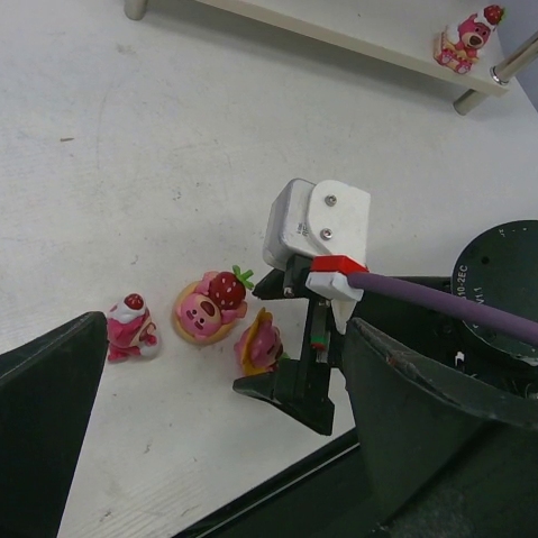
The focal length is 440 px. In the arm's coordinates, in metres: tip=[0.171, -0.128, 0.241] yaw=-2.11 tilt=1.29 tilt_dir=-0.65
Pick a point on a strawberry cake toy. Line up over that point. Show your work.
Strawberry cake toy: at (209, 306)
Where the gripper would land: (131, 395)
Offset right in the image ≈ 0.049 m
Offset up in the image ≈ 0.069 m
Image right, in the arm's axes = (cos(yaw), sin(yaw)) = (cos(-2.11), sin(-2.11)) = (-0.513, -0.858)
Image up, in the arm's axes = (-sin(yaw), cos(yaw)) = (0.858, -0.513)
Move = offset right × image right + offset up × image up = 0.049 × (-0.513, -0.858) + 0.069 × (0.858, -0.513) = (0.034, -0.077) m
Target = tip + move = (0.171, -0.128) + (0.034, -0.077) = (0.205, -0.205) m
Distance to move = √(0.034² + (-0.077)²) = 0.084 m
Lined up to begin with (within 0.02 m)? 0.084 ≥ 0.02, so no
